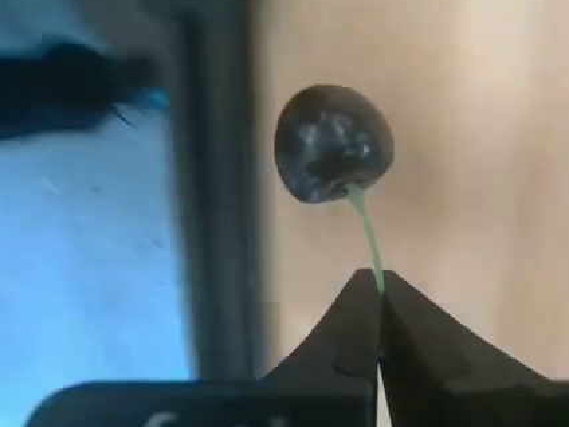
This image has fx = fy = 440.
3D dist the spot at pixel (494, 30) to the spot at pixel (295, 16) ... 55 mm.
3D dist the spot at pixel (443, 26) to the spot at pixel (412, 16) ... 9 mm.
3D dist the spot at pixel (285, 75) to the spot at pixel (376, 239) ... 57 mm.
